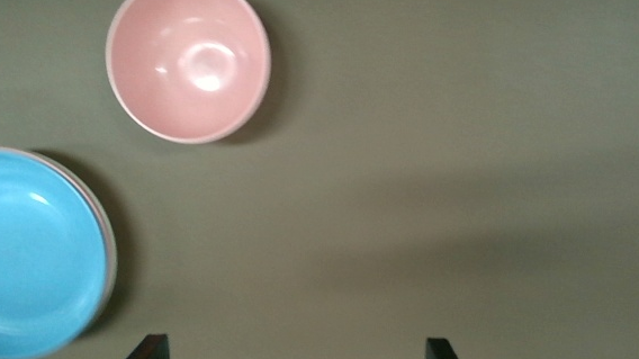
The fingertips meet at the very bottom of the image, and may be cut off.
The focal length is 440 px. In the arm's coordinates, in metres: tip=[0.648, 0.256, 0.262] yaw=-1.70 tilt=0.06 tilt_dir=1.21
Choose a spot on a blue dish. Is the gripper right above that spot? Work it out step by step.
Blue dish: pixel (23, 256)
Where the gripper would land: (331, 222)
Gap right in the picture ≈ -0.307 m
Gap up in the picture ≈ -0.030 m
Picture right, in the arm's axes = (cos(yaw), sin(yaw)) = (cos(-1.70), sin(-1.70)) = (-0.129, -0.992)
Picture up, in the arm's axes = (-sin(yaw), cos(yaw)) = (0.992, -0.129)
Move = gap right × picture right + gap up × picture up = -0.307 × (-0.129, -0.992) + (-0.030) × (0.992, -0.129) = (0.010, 0.308) m
Goal = tip + move = (0.648, 0.256) + (0.010, 0.308) = (0.658, 0.564) m
Length of the move = √(0.010² + 0.308²) = 0.308 m
Lined up (within 0.02 m)? 0.308 ≥ 0.02, so no
